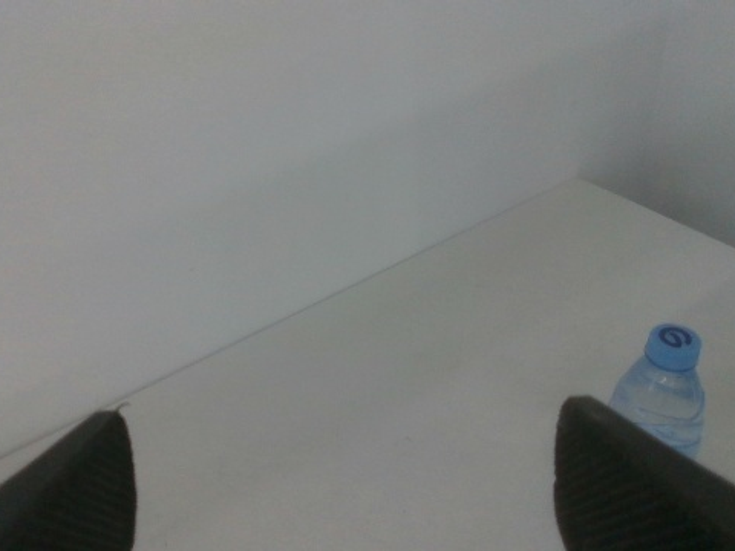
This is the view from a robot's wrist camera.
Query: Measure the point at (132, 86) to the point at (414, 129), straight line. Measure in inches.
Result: around 11.8 in
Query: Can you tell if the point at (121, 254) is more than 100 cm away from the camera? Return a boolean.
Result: false
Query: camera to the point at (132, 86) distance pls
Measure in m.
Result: around 0.527 m
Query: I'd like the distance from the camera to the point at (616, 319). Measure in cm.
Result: around 69.8 cm
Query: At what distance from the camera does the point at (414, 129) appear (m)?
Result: around 0.720 m
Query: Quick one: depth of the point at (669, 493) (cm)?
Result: around 8.6 cm
